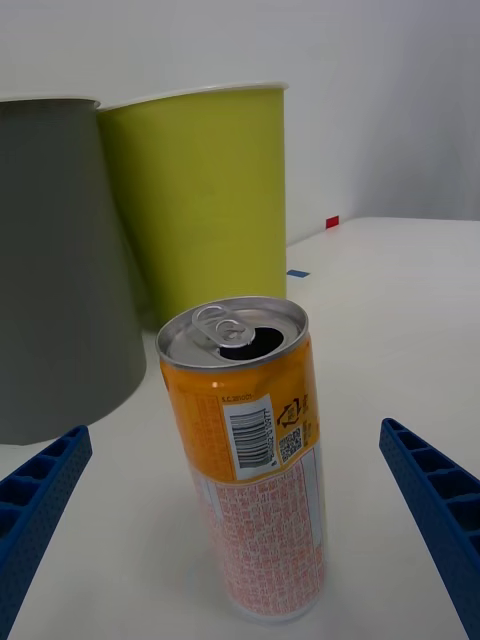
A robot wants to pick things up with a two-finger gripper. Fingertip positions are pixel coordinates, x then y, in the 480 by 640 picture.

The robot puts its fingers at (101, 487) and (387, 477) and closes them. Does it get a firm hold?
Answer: No

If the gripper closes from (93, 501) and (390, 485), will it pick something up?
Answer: No

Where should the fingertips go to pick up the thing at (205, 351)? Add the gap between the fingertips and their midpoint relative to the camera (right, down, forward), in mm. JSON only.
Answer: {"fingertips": [[144, 412], [341, 375]], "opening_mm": 74, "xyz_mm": [2, 27, 145]}

